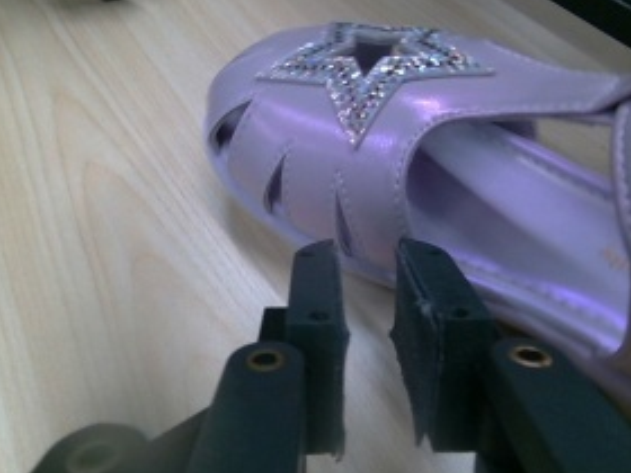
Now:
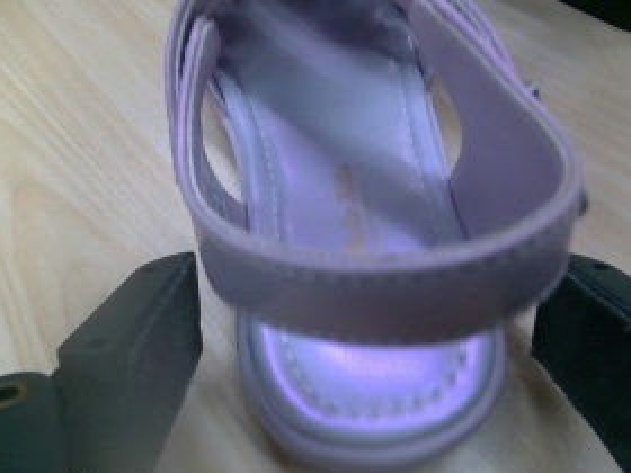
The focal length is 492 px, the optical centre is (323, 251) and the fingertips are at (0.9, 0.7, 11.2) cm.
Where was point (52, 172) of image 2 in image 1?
[170, 243]
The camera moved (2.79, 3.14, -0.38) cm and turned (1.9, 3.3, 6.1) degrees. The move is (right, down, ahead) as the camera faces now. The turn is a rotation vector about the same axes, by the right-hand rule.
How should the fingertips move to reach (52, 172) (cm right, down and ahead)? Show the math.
Match in image 1: (170, 243)
Lens distortion: small
With the camera's turn undone = (170, 243) rotated by (-1.9, -3.3, -6.1) degrees = (139, 277)
Parallax in y = 277 - 172 = 105 px
Pixels from centre = 277 - 251 = 26 px
Depth = (focal length * move down - pixels from centre * move ahead) / parallax = (492 * 3.14 - 26 * (-0.38)) / 105 = (1544.88 - (-9.88)) / 105 = 1554.76 / 105 = 14.8 cm
Right of the camera = (x - centre x) * depth / focal length = (52 - 323) * 14.8 / 492 = -8.2 cm
Down from the camera = (y - centre y) * depth / focal length = (172 - 251) * 14.8 / 492 = -2.4 cm
Offset = (right, down, depth) - fingertips = (-8.2, -2.4, 14.8) - (0.9, 0.7, 11.2) = (-9.1, -3.1, 3.6) cm
Would closing now pinch that exact spot? no
